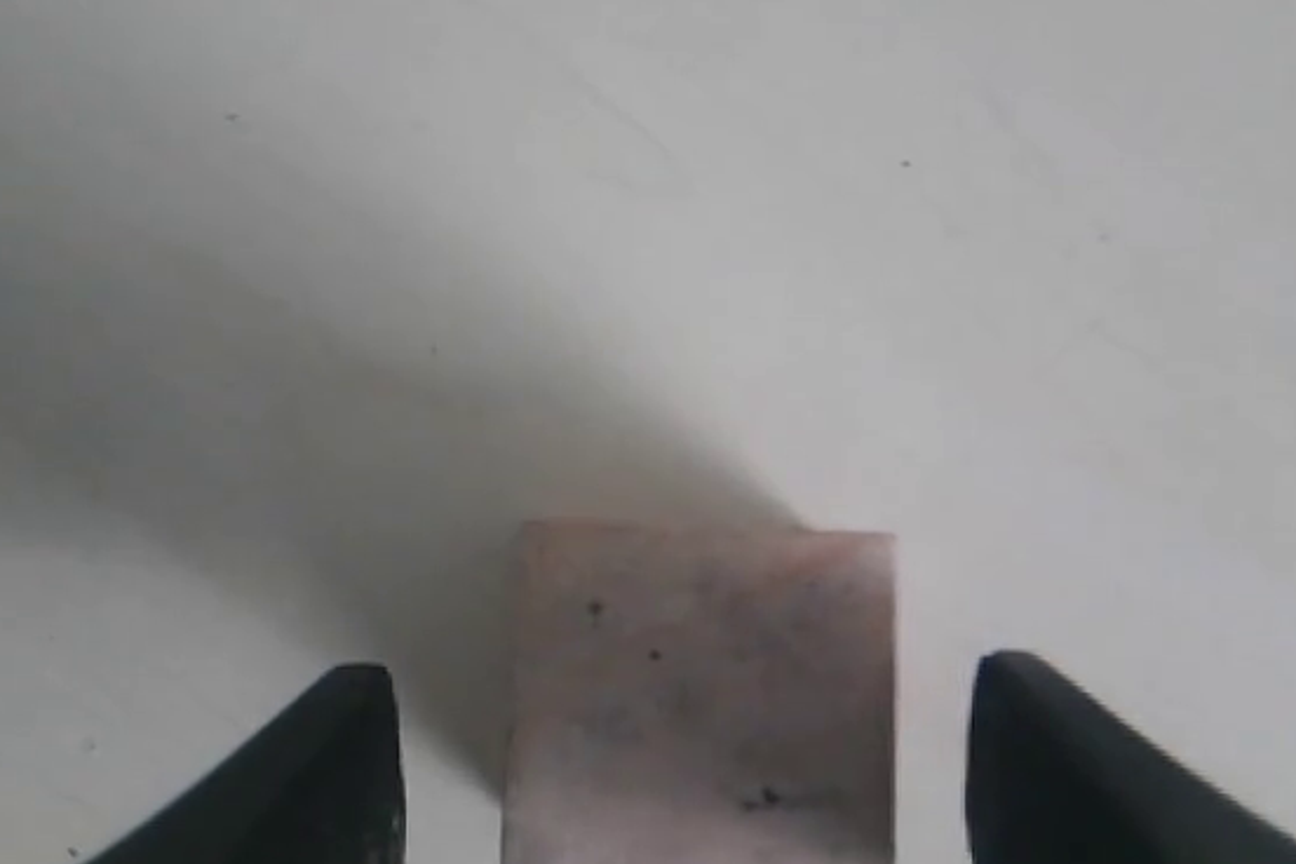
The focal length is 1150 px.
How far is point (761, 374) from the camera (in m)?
0.166
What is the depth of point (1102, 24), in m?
0.178
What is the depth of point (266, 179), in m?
0.165
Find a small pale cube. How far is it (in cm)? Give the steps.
Location: (703, 750)
Edges: (514, 715), (892, 719)
Size in pixels = sqrt((892 - 514)^2 + (719 - 715)^2) = 378 px
Physical size: about 3.9 cm
Distance from the camera = focal length * physical size / size in pixels = 1150 * 3.9 / 378 = 11.9 cm
